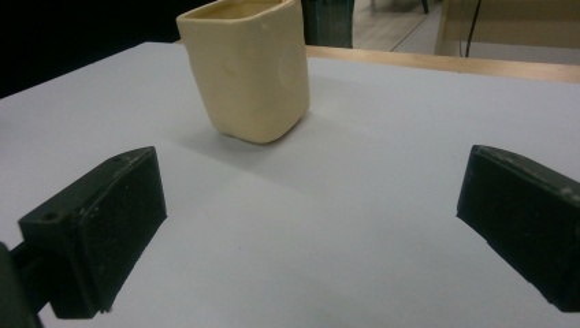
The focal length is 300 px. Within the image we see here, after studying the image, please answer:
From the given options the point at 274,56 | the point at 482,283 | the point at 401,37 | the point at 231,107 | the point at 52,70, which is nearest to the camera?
the point at 482,283

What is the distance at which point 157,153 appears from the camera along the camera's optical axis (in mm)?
291

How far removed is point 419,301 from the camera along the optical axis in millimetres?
147

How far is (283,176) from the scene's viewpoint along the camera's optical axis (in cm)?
23.7

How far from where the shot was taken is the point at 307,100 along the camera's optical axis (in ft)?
0.96

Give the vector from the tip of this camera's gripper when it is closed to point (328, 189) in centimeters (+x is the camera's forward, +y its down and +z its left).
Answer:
(10.6, 1.0, -2.0)

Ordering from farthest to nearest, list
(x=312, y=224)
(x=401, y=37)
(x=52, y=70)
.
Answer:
(x=401, y=37)
(x=52, y=70)
(x=312, y=224)

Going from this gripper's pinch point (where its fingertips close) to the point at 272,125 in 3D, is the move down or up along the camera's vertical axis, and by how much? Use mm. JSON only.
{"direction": "up", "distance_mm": 43}

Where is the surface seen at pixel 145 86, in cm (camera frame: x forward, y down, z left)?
(44.5, -11.8, 21.5)

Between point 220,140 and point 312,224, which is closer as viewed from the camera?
point 312,224

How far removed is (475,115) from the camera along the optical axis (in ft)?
0.86

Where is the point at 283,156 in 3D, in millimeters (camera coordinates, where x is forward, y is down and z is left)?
(259, -7, 4)

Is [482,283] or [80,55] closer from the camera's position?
[482,283]

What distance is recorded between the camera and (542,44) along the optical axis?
1.12m

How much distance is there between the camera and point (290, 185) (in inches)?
8.97

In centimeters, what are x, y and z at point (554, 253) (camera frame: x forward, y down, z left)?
(6.1, 1.8, -5.5)

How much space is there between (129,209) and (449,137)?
9.65 inches

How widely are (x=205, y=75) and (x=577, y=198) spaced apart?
243 mm

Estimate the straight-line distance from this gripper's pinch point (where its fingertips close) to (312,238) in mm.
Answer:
83

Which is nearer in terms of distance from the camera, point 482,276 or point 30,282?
point 30,282

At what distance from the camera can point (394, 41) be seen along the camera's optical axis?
2.42 metres

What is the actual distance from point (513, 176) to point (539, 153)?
0.630ft

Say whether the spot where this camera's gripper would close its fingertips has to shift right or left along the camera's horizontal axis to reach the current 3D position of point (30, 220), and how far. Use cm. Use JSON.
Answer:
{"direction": "left", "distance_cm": 5.7}

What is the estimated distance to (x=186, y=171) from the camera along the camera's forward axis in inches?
10.28

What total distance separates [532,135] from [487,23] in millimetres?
1290

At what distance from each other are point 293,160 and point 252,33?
0.339 feet

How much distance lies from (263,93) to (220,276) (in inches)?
5.56
